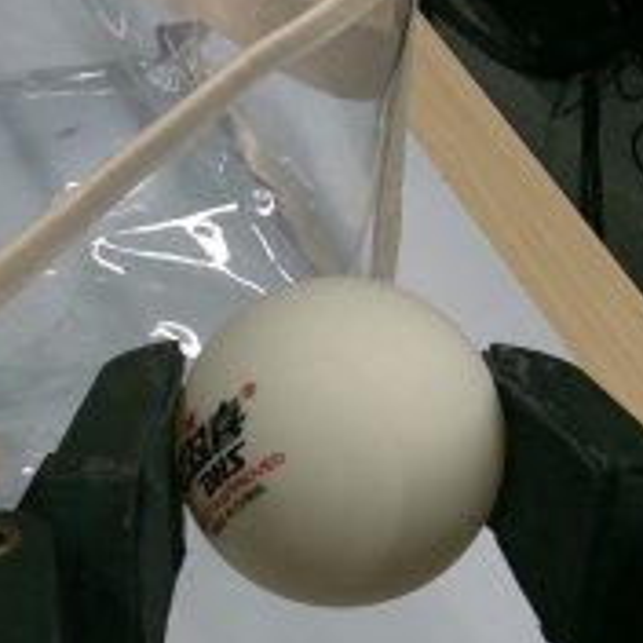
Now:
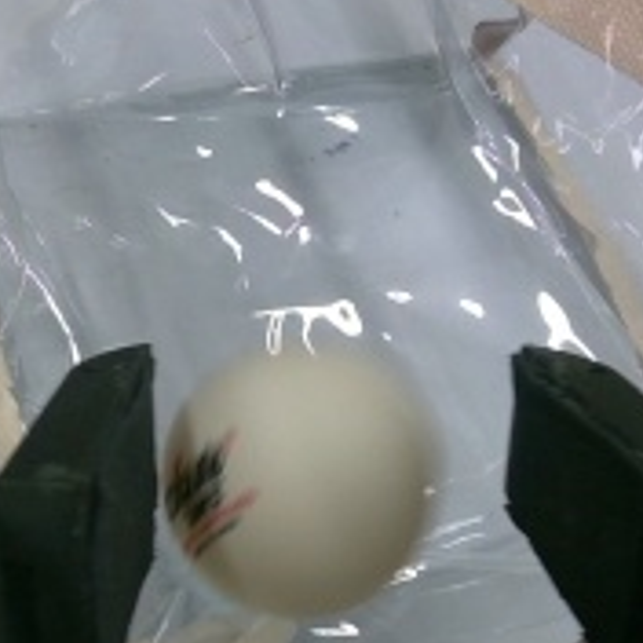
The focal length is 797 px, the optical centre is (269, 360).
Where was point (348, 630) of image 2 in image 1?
hidden
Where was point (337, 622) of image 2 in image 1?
hidden
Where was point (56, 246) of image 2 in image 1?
out of view
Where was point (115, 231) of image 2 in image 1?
out of view
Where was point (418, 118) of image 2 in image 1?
[135, 109]
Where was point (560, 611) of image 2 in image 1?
hidden
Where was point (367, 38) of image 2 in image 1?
[89, 49]
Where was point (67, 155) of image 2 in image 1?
out of view
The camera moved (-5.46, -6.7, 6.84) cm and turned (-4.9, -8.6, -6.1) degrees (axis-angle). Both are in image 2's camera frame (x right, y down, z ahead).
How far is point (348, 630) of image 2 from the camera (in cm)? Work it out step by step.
In image 1: hidden, so can't triangulate
Estimated depth ~ 25.3 cm
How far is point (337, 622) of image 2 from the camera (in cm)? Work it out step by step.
In image 1: hidden, so can't triangulate
Estimated depth ~ 25.3 cm
